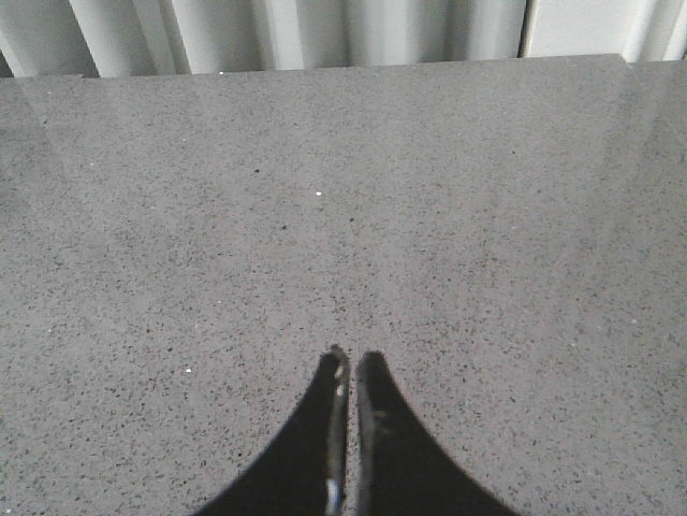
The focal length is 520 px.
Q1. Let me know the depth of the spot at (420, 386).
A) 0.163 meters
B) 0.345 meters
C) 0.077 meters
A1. B)

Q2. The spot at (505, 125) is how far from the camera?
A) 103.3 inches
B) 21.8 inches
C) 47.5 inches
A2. B)

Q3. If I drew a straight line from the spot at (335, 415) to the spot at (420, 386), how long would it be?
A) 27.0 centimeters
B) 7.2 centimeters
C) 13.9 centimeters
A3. A)

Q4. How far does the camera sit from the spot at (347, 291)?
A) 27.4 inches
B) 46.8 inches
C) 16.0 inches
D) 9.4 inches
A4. C)

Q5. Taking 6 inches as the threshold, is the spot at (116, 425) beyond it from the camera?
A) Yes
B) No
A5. A)

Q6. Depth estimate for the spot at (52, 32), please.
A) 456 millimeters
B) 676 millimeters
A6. B)

